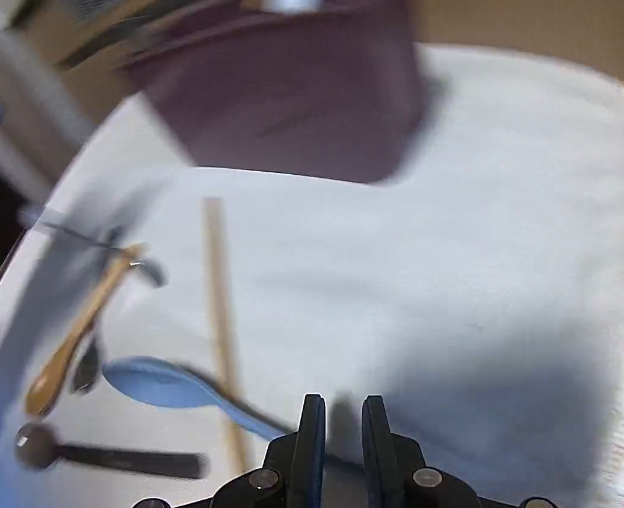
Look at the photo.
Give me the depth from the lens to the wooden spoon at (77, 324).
roughly 21.6 cm

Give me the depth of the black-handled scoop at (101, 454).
roughly 15.4 cm

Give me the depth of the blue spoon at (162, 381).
roughly 16.5 cm

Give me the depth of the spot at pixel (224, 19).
roughly 22.4 cm

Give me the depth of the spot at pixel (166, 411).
roughly 15.6 cm

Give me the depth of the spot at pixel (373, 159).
roughly 18.6 cm

